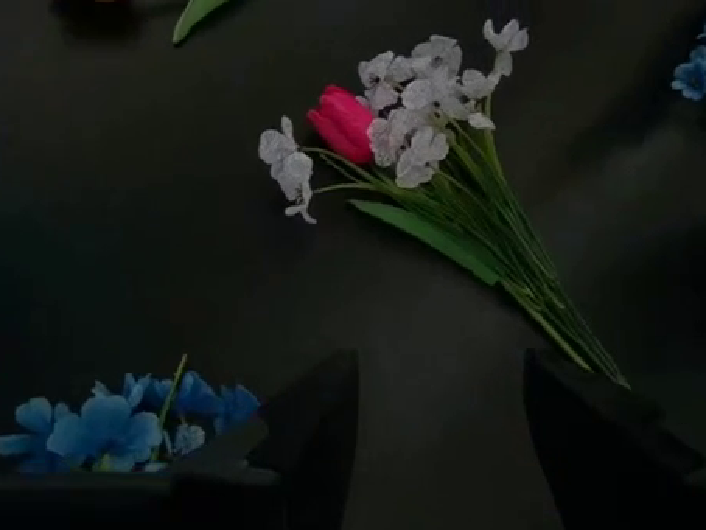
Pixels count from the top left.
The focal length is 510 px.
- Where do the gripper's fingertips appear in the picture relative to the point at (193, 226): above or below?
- below
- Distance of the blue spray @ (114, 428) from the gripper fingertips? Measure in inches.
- 6.1 in
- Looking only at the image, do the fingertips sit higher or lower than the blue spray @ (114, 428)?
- higher
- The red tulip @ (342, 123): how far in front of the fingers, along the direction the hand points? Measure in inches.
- 8.3 in
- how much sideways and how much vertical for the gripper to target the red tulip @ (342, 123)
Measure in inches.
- left: 1.7 in, up: 1.7 in
